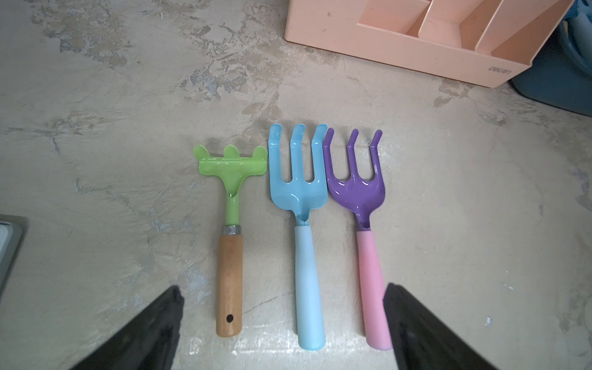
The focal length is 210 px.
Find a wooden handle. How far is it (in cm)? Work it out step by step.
Position in the image: (229, 318)
Endpoints: (218, 285), (242, 286)
Span in the image = sqrt((242 - 218)^2 + (286 - 285)^2) = 24 px
Actual span: about 2.1 cm
Distance = focal length * actual span / span in the image = 210 * 2.1 / 24 = 18.4 cm
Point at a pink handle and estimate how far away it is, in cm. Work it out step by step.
Position in the image: (373, 289)
Endpoints: (360, 292), (385, 289)
Span in the image = sqrt((385 - 360)^2 + (292 - 289)^2) = 25 px
Actual span: about 2.4 cm
Distance = focal length * actual span / span in the image = 210 * 2.4 / 25 = 20.2 cm
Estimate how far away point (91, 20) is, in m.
0.249
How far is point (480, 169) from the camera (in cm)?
27.5
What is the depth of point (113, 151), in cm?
21.7
